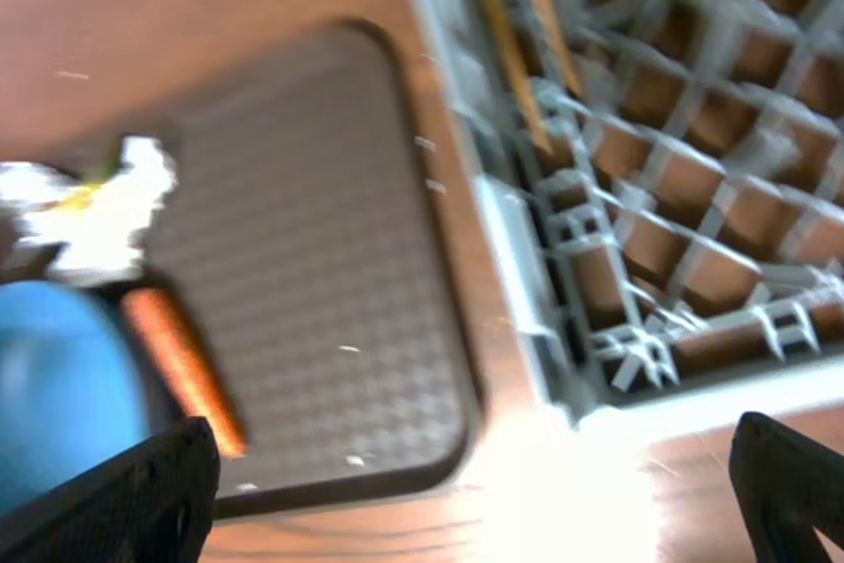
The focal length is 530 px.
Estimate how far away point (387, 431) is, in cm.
33.7
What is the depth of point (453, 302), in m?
0.32
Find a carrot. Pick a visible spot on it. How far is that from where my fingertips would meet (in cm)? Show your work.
Where the fingertips would meet: pixel (460, 461), depth: about 9.5 cm
Carrot: pixel (149, 309), depth: about 36.7 cm
Forward = object depth - fingertip depth = 36.7 - 9.5 = 27.2 cm
Right of the fingertips: about -21.8 cm
Down from the fingertips: about -0.5 cm
Distance = sqrt(forward^2 + right^2 + down^2) = sqrt(27.2^2 + (-21.8)^2 + (-0.5)^2) = 34.9 cm
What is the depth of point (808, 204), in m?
0.26
